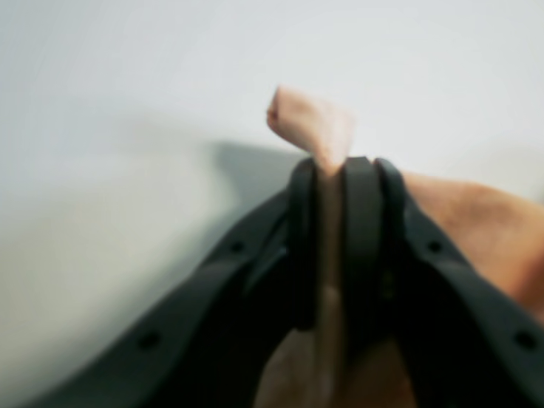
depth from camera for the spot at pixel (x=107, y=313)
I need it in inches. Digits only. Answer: 4.8
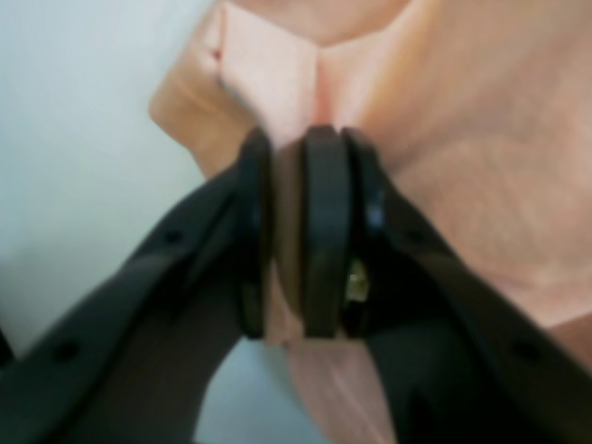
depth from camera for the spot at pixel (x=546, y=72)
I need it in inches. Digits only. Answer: 4.2
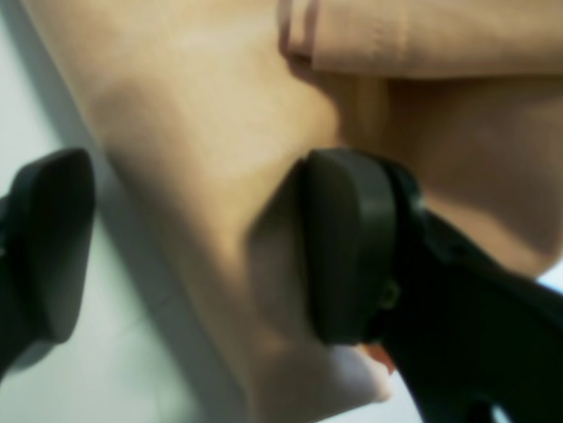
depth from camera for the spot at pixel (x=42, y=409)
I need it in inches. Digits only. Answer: 4.1
